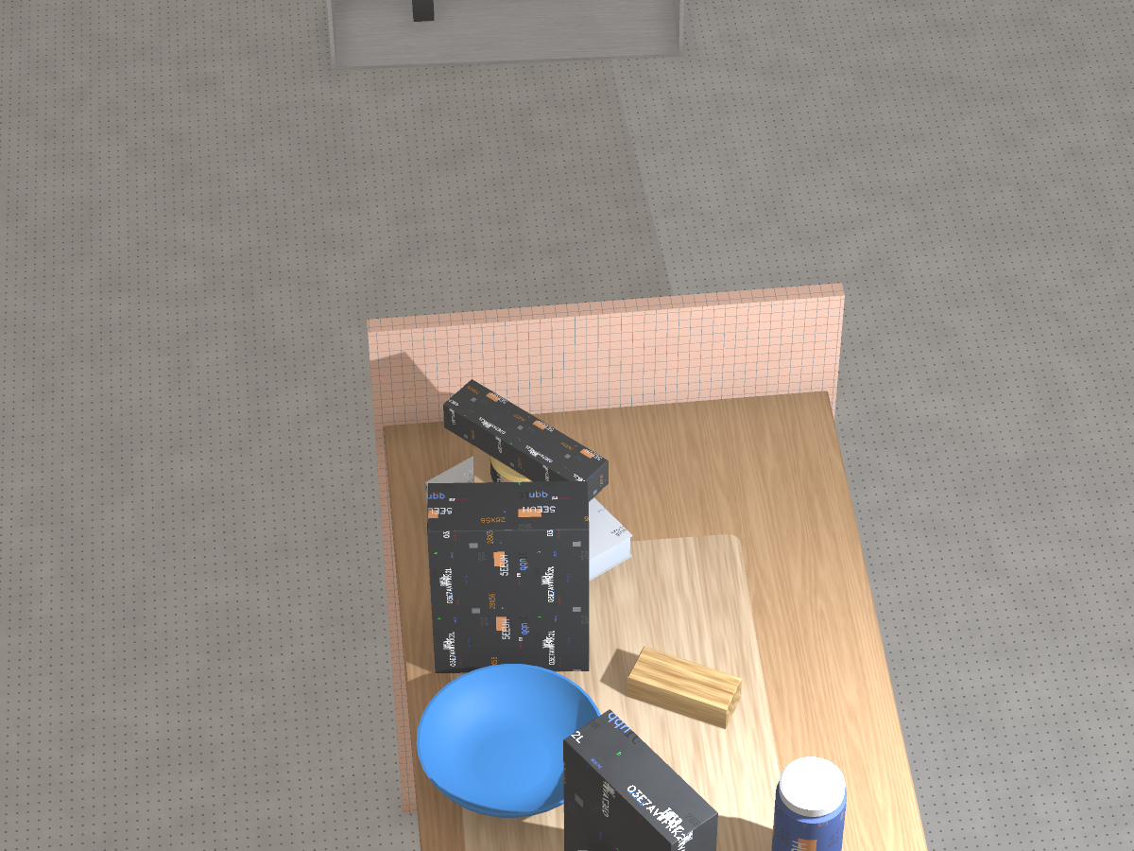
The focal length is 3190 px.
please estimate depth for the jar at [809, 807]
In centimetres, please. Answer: The camera is 305 centimetres from the jar at [809, 807].
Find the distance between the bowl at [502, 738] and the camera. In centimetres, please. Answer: Close to 329 centimetres.
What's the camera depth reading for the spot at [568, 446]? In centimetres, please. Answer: It's roughly 335 centimetres from the lens.
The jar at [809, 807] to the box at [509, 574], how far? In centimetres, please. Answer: I'd say 40 centimetres.
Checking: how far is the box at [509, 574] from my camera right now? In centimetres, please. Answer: Somewhere near 323 centimetres.
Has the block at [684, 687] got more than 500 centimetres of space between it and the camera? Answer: no
